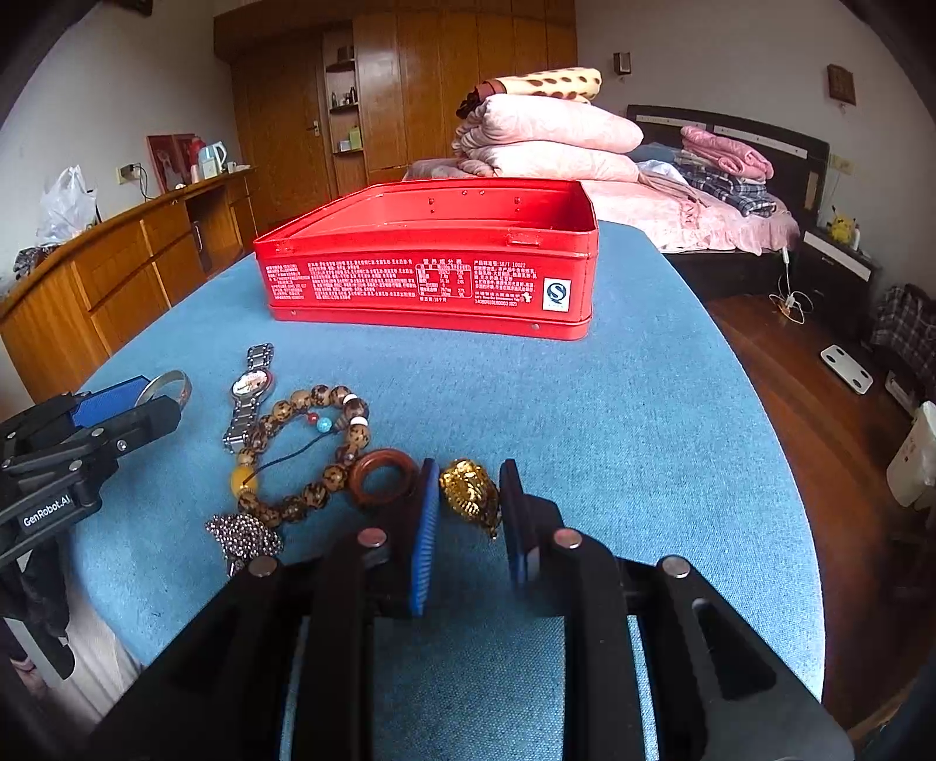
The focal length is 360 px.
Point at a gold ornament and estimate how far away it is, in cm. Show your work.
Position in the image: (468, 498)
Edge pixels: (460, 516), (489, 476)
Apparent span = √((489 - 460)² + (516 - 476)²) = 49 px
Real span ≈ 1.6 cm
Depth = focal length × real span / apparent span = 360 × 1.6 / 49 = 11.8 cm
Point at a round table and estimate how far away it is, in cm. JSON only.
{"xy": [644, 439], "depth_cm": 15.0}
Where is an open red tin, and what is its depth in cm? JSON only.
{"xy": [433, 281], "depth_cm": 20.9}
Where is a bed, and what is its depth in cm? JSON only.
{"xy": [673, 217], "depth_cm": 103.9}
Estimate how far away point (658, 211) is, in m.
1.013
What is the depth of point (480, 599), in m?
0.102
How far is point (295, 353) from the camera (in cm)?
22.1
